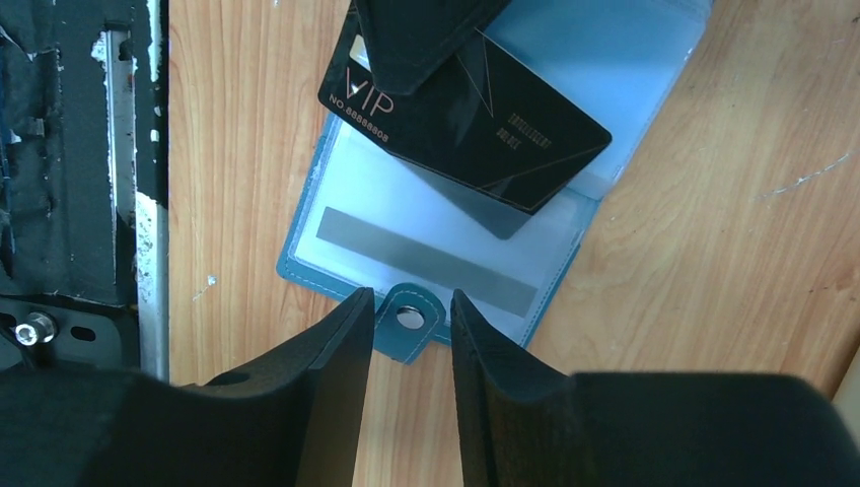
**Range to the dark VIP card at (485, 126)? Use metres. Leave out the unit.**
0.135

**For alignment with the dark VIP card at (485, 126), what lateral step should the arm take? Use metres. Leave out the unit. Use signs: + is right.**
0.024

